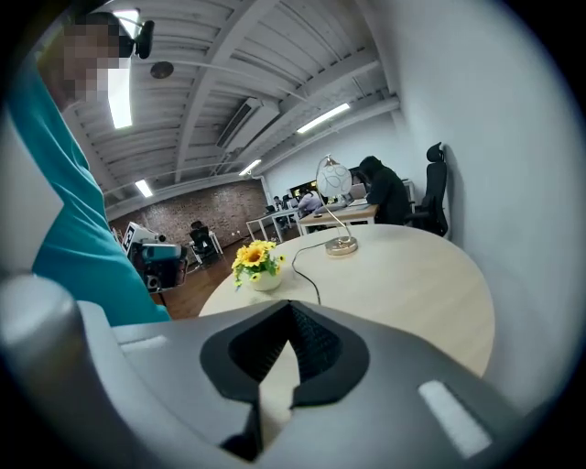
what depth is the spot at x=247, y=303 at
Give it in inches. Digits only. 19.0
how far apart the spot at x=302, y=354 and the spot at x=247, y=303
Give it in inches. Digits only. 18.7
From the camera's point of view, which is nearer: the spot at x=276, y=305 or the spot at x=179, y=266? spot at x=276, y=305
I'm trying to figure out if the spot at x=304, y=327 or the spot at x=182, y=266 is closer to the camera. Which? spot at x=304, y=327
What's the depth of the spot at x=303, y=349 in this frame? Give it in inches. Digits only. 3.2
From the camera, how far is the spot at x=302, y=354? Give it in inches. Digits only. 3.2
